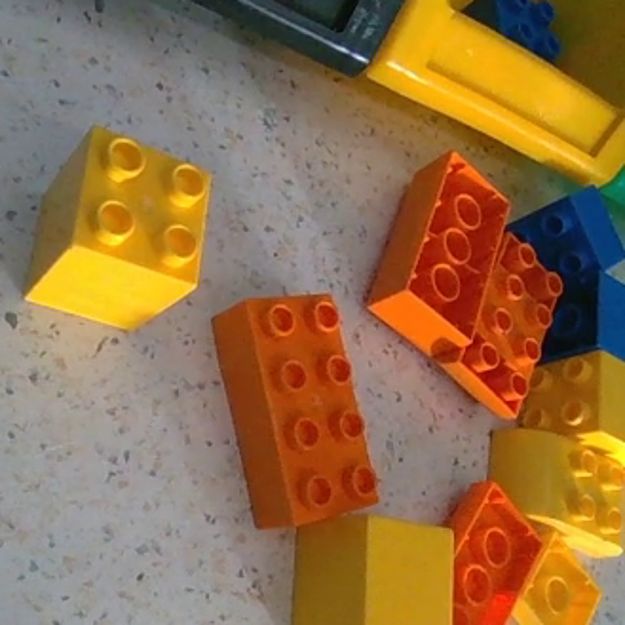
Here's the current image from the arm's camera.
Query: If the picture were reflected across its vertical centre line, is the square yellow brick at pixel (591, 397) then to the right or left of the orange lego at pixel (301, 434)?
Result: left
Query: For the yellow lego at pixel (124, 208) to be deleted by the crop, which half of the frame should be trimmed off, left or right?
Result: left
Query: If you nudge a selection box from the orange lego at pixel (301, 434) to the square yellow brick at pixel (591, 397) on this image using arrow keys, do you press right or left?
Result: right
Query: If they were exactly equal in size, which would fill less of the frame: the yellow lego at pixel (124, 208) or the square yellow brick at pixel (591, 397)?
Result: the square yellow brick
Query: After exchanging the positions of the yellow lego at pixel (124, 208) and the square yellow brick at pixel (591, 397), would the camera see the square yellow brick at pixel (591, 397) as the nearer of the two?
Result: yes
